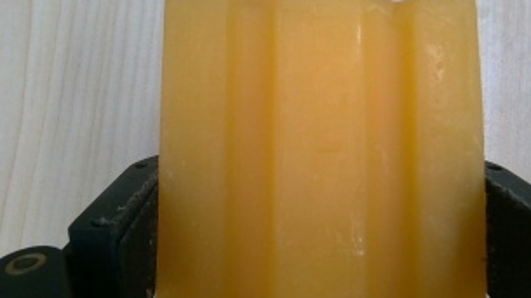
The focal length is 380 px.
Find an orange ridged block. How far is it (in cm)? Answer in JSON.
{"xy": [322, 227], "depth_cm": 7.3}
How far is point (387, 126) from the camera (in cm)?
7.7
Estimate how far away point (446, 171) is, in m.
0.076
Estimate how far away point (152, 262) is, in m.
0.080
